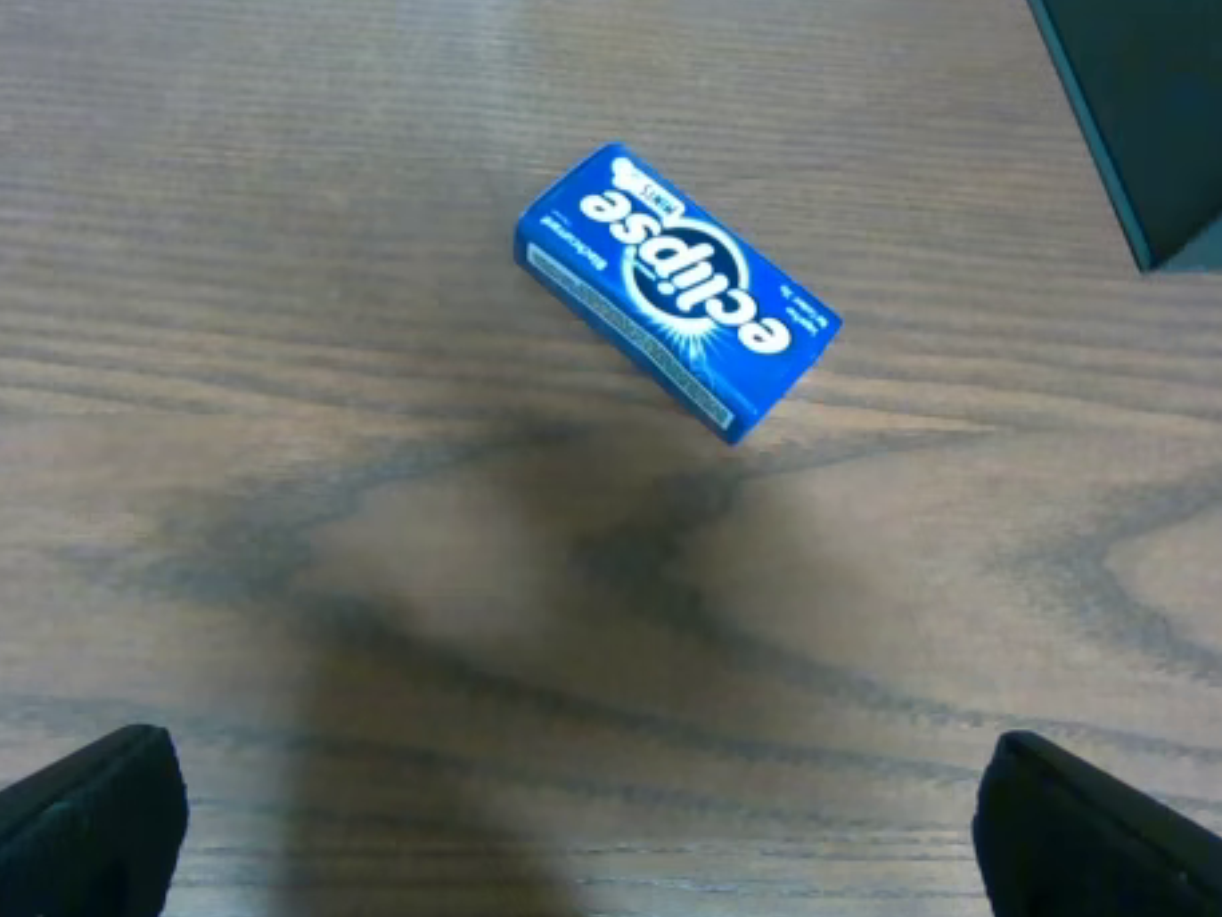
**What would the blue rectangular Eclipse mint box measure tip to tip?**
about 7.6 centimetres

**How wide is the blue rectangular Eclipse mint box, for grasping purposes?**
about 3.9 centimetres

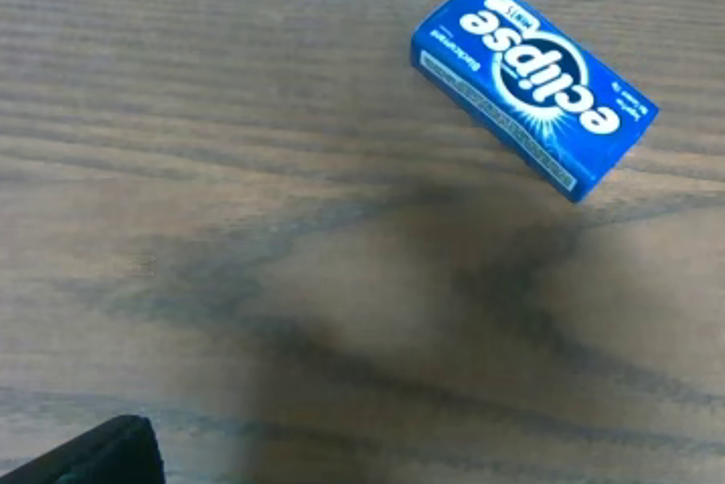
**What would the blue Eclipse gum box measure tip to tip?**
about 7.6 centimetres

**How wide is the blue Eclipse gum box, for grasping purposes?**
about 3.9 centimetres

